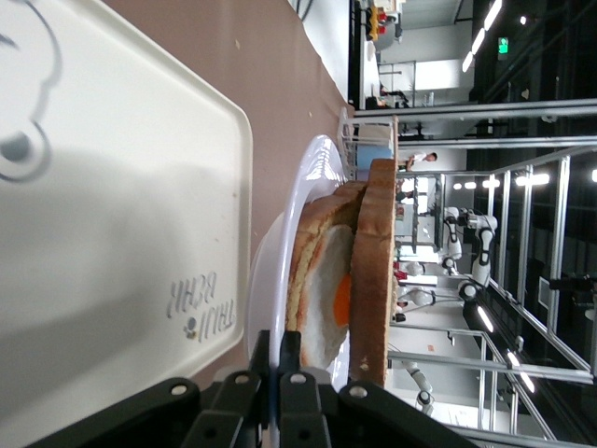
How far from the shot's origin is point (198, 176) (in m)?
0.343

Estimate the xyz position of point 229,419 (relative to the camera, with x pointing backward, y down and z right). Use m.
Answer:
(-0.091, 0.049, -0.018)

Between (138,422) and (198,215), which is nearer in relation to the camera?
(138,422)

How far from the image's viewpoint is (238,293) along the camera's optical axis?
434mm

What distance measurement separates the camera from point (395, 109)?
125.9 centimetres

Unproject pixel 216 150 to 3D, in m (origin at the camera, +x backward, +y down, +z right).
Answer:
(-0.376, -0.080, -0.088)

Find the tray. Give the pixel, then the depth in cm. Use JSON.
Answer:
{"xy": [112, 232], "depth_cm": 24.1}

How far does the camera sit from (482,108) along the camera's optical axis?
3.922 feet

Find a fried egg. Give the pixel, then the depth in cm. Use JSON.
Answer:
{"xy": [332, 308], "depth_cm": 21.4}

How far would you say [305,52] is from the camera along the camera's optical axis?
2.370 ft

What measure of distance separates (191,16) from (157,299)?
25.5 centimetres

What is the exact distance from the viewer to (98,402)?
0.763ft

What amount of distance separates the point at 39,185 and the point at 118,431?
0.509 ft

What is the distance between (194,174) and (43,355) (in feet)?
0.624

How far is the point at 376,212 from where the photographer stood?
0.702 ft

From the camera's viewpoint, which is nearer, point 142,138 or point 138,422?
point 138,422

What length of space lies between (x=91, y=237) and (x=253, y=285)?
118 mm

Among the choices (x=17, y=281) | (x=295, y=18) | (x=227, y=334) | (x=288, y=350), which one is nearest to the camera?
(x=288, y=350)

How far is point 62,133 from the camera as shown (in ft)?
0.667

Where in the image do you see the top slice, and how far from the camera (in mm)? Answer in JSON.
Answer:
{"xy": [375, 270], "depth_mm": 198}
